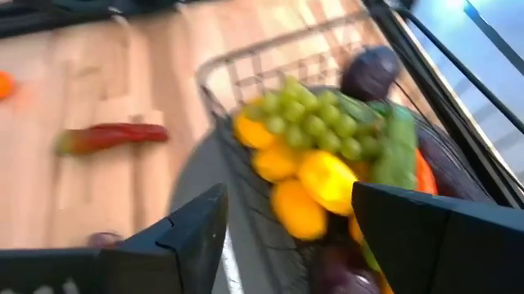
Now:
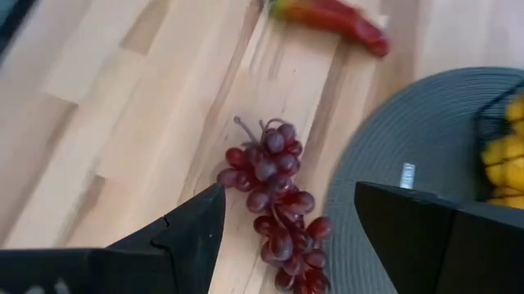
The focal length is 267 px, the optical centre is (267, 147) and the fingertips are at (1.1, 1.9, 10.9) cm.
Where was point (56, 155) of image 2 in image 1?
out of view
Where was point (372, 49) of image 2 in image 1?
[156, 139]
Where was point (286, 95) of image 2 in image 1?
[105, 208]
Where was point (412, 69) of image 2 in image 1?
[192, 137]
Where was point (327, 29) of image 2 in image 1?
[117, 144]
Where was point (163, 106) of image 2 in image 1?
out of view
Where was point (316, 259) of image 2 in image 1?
out of view
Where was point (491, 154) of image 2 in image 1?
[261, 159]
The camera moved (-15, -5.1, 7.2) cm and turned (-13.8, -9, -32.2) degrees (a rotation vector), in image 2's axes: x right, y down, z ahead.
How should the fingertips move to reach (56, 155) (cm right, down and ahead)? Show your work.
Same point in image 1: out of view, so can't triangulate
Estimated depth ≈ 24.2 cm
Right of the camera ≈ -19.5 cm
Down from the camera ≈ 0.7 cm
From the fingertips = (right, down, depth) − fingertips = (-19.5, 0.7, 24.2) − (1.1, 1.9, 10.9) = (-20.6, -1.2, 13.3) cm
Between the fingers? no
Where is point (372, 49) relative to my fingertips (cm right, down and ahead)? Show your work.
Same point in image 1: (156, 139)
Lens distortion: small
With the camera's turn undone = (156, 139) rotated by (13.8, 9, 32.2) degrees = (235, 30)
Disparity in x = 235 − 372 = -137 px
Pixels from centre = 235 − 267 = -32 px
Depth = (focal length × move right − pixels from centre × move ahead) / disparity = (267 × (-15) − (-32) × 7.2) / (-137) = (-4005 − (-230.4)) / (-137) = -3774.6 / (-137) = 27.6 cm
Right of the camera = (x − centre x) × depth / focal length = (372 − 267) × 27.6 / 267 = 10.9 cm
Down from the camera = (y − centre y) × depth / focal length = (49 − 147) × 27.6 / 267 = -10.1 cm
From the fingertips = (right, down, depth) − fingertips = (10.9, -10.1, 27.6) − (1.1, 1.9, 10.9) = (9.8, -12.0, 16.7) cm
Between the fingers? no
